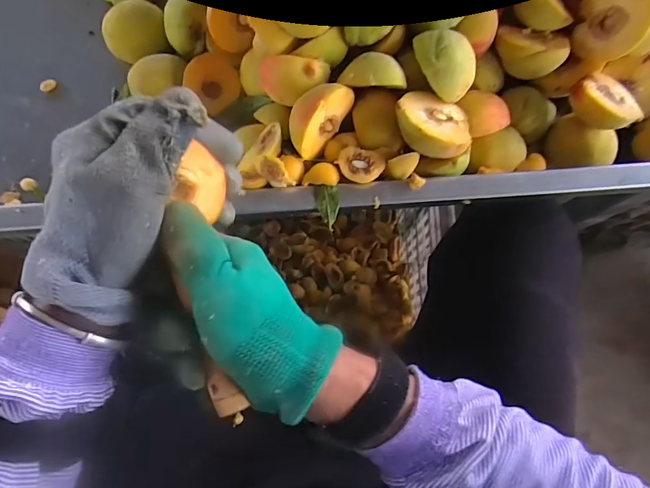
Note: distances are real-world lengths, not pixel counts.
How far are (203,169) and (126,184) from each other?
0.185ft

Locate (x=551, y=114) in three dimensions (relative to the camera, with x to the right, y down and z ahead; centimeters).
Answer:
(21.5, -12.3, 40.8)

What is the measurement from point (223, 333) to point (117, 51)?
368mm

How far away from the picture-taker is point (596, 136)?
0.39 metres

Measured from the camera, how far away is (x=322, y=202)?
35.3 centimetres

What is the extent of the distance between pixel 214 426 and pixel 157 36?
1.240 ft

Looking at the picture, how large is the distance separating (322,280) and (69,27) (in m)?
0.47

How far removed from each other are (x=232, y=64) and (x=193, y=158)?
20.7 cm

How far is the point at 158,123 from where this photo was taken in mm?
215

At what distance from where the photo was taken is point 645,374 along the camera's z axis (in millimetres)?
807

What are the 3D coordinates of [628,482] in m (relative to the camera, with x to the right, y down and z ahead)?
(0.172, 0.135, 0.243)

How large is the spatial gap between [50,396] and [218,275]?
0.320ft

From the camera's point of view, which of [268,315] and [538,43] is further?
[538,43]

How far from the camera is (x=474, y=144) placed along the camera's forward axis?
376 millimetres

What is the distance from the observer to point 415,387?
229 mm

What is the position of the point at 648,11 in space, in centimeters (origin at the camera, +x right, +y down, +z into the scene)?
(25.9, -18.7, 34.4)

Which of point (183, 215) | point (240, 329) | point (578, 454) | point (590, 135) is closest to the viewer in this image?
point (240, 329)

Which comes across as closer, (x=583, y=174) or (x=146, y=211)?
(x=146, y=211)

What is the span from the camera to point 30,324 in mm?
206

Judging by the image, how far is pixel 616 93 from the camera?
0.37 metres

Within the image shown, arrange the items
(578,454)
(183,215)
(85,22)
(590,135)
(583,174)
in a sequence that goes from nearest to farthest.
1. (183,215)
2. (578,454)
3. (583,174)
4. (590,135)
5. (85,22)

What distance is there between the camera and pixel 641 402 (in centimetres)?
81.1
